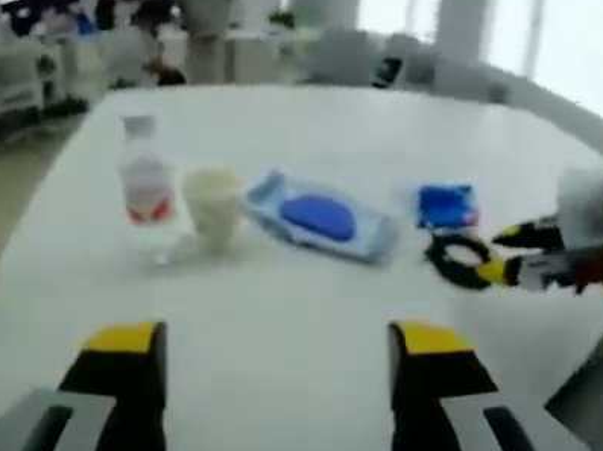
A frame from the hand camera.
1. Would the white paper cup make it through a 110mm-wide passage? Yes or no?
yes
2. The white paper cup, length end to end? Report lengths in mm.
94mm
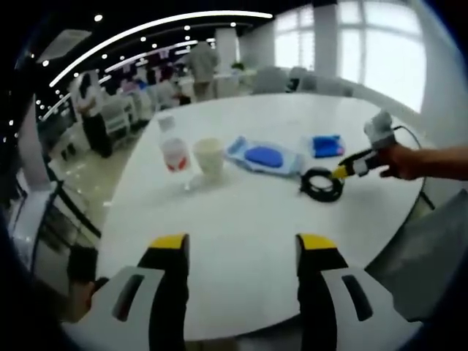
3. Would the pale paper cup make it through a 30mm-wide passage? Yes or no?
no
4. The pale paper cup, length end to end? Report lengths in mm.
92mm
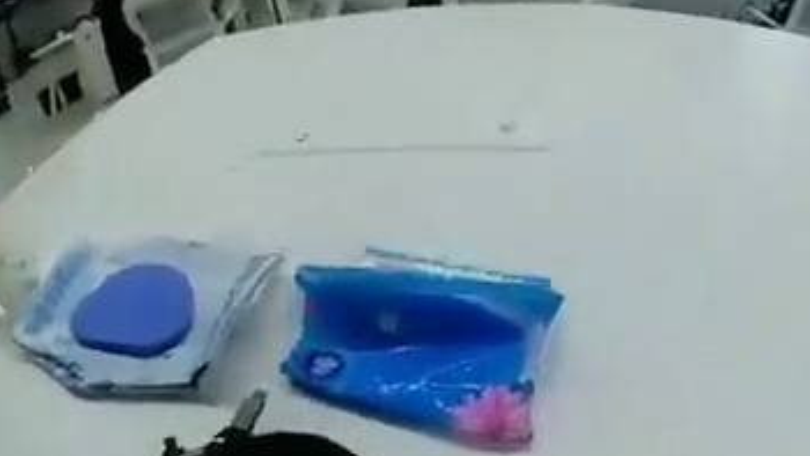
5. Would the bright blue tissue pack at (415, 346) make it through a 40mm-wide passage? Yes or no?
no
